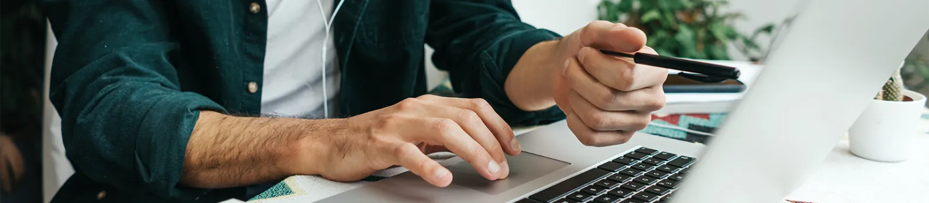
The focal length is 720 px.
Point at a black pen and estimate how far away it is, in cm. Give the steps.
Position in the image: (684, 66)
Edges: (600, 51), (738, 77)
Size in the image = √((738 - 600)² + (77 - 51)²) = 140 px
Actual size ≈ 10.5 cm
Distance = focal length · actual size / size in the image = 720 · 10.5 / 140 = 54.0 cm
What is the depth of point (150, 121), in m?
0.717
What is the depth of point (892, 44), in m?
0.456
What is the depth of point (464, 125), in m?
0.637
